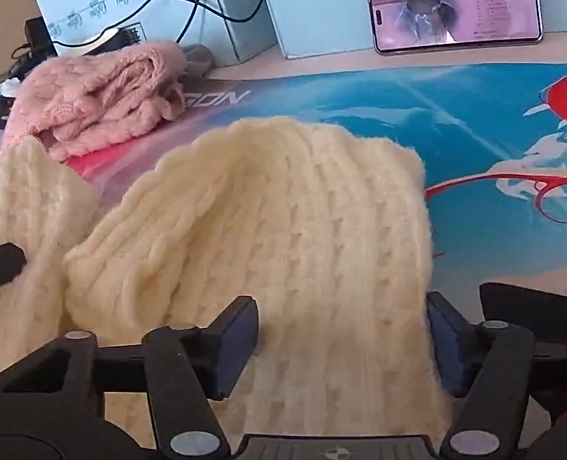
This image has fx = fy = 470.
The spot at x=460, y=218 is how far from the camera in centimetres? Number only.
20.5
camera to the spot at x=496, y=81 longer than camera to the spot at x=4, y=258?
yes
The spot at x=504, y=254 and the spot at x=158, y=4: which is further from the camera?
spot at x=158, y=4
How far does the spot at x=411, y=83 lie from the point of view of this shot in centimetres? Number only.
35.4
